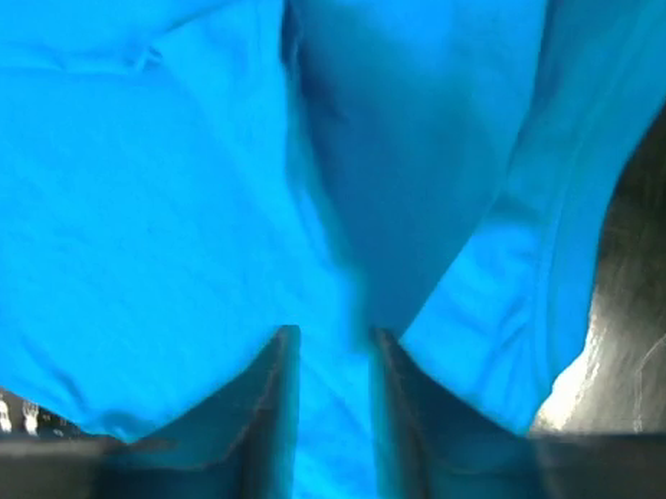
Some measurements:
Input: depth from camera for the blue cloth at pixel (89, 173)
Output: From the lens, the blue cloth at pixel (89, 173) is about 12.9 inches away.
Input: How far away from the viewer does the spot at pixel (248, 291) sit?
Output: Looking through the camera, the spot at pixel (248, 291) is about 11.7 inches away.
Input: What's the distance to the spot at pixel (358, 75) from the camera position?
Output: Looking through the camera, the spot at pixel (358, 75) is about 9.2 inches away.
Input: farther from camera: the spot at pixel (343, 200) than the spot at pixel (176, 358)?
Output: Nope.
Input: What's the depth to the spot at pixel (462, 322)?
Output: The spot at pixel (462, 322) appears at a camera distance of 9.7 inches.
